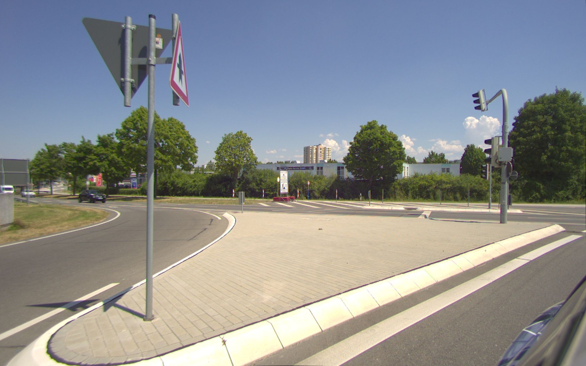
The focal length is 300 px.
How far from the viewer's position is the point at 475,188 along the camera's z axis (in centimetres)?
3946

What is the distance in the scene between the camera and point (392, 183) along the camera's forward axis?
44.9 m

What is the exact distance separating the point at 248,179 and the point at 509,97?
150ft

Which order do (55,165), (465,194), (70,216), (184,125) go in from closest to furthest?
1. (70,216)
2. (465,194)
3. (184,125)
4. (55,165)

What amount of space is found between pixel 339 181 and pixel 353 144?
6.90 meters

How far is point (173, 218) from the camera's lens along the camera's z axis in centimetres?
1575

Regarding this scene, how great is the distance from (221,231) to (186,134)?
41.0 meters

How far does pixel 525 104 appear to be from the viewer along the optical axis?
40.4m

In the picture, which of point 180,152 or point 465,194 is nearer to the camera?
point 465,194

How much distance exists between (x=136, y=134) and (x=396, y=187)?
129 feet

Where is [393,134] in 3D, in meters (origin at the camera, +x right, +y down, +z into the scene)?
(14.99, -6.17, 43.64)

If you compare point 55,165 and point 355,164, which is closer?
point 355,164

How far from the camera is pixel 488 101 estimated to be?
17.2m

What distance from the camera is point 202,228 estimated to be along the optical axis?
1137 cm

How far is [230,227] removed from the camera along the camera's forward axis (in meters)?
10.2

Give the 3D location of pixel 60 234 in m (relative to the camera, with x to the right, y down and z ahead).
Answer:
(-7.45, 1.73, 9.90)

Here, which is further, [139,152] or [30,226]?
[139,152]

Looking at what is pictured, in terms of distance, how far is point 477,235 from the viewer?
7.99 metres

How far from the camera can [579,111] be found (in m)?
35.0

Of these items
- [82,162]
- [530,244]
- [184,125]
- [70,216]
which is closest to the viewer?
[530,244]

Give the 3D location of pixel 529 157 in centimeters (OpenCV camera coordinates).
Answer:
(2986, -265, 3763)

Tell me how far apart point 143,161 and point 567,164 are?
55.2m

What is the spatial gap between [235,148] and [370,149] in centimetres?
2665
